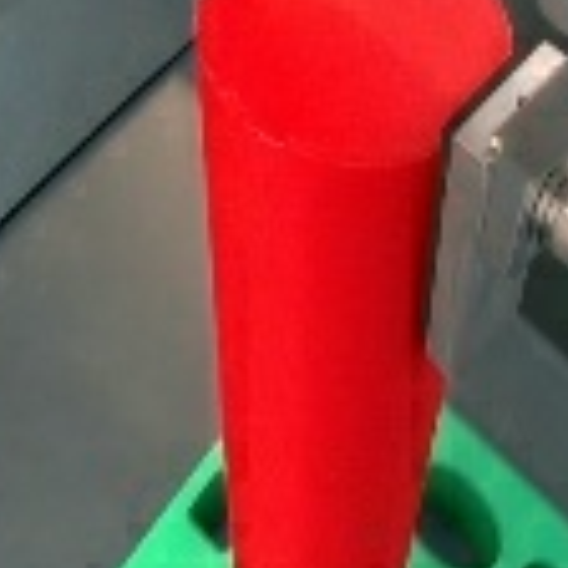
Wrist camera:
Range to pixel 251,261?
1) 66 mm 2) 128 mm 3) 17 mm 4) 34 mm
2) 128 mm
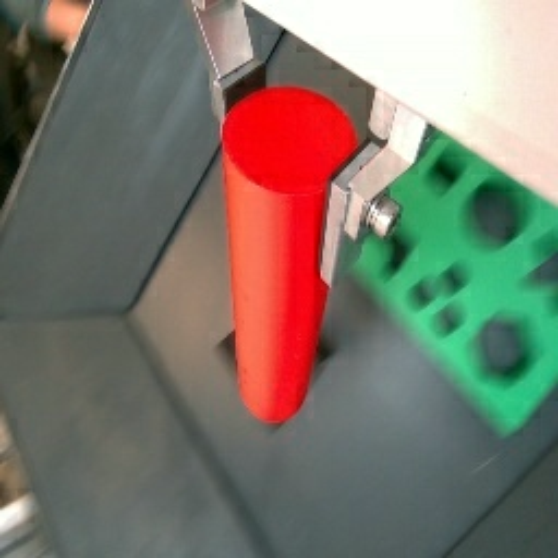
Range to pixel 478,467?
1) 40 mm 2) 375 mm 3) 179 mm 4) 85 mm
2) 375 mm
